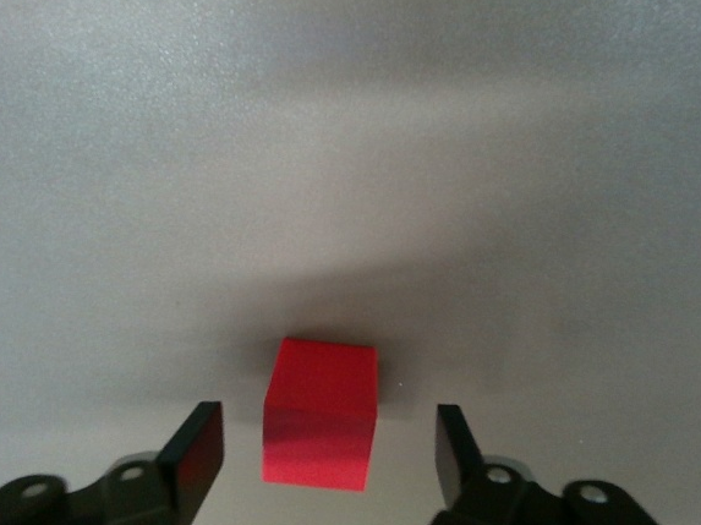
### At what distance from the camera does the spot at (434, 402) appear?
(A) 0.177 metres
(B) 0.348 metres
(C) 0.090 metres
A

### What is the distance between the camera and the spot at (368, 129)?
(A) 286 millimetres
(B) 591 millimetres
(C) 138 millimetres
C

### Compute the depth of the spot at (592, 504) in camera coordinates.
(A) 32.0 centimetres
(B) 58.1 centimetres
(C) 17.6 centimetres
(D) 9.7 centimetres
D

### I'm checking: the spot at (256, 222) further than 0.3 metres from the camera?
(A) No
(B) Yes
A

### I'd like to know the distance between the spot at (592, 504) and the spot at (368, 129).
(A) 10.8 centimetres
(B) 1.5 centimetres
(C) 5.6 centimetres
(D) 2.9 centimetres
A

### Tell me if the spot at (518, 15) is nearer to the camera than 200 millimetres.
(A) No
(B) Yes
B

